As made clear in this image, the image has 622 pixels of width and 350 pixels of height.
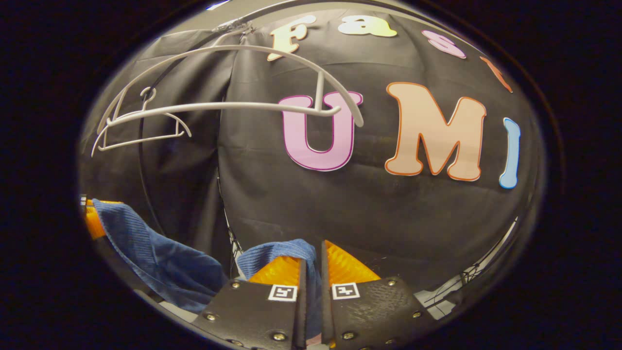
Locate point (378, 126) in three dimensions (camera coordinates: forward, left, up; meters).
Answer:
(0.365, -0.176, 0.159)

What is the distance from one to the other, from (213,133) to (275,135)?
0.307 m

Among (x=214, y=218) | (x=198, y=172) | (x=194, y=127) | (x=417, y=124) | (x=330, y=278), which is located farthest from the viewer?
(x=214, y=218)

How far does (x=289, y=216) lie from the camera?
0.535 m

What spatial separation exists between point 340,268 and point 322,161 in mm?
395

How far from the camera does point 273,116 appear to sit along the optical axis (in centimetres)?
49.7

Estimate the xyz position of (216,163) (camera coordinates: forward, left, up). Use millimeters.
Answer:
(591, 428, 81)

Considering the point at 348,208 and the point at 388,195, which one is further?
the point at 348,208

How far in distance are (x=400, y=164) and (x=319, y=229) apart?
350mm

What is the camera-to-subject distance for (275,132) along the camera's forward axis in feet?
1.666

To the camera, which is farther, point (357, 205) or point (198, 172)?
point (198, 172)

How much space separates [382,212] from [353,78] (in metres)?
0.459

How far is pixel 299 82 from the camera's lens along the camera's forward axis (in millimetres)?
432

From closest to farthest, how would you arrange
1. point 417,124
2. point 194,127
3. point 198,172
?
point 417,124 → point 194,127 → point 198,172

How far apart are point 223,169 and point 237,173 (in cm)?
8.8

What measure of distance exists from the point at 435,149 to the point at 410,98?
0.165 metres

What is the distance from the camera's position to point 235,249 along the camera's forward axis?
732 millimetres

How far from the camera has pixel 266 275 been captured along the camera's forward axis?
8.0cm

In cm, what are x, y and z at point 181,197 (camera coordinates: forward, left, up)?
(46.6, 54.0, -8.4)

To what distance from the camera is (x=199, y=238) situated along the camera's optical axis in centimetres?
54.3

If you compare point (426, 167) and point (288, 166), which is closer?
point (426, 167)

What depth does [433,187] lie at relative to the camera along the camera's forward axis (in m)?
0.335

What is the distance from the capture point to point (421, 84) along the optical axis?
267 millimetres
